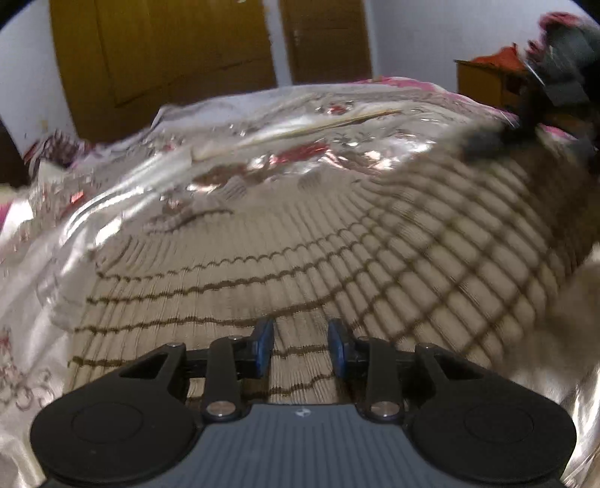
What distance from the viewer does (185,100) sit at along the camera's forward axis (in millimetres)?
1738

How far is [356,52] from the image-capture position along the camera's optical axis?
2277 millimetres

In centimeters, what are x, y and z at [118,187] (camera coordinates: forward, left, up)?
(40.7, 32.7, 13.0)

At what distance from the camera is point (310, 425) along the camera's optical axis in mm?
56

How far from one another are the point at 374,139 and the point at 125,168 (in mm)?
530

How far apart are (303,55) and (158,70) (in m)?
1.387

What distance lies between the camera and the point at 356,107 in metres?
0.581

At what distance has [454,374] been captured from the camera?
78 millimetres

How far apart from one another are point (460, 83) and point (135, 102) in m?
2.227

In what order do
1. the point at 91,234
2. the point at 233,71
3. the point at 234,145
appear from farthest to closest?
the point at 233,71, the point at 234,145, the point at 91,234

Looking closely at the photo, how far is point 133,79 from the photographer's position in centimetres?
148.1

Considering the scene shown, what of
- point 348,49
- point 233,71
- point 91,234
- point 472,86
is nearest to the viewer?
point 91,234

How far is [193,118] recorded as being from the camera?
0.788 m

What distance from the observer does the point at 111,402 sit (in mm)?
52

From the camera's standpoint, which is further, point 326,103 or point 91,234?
point 326,103

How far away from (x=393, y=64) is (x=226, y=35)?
1665 millimetres

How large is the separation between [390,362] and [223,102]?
0.982 metres

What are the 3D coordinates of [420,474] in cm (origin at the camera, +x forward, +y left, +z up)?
(3.8, -2.3, -4.1)

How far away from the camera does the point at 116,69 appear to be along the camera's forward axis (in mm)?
1368

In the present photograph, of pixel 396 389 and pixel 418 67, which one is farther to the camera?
pixel 418 67

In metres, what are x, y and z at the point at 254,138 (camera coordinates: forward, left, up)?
(0.528, 0.098, 0.249)

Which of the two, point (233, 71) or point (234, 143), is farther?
point (233, 71)

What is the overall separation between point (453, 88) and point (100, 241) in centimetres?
240.6
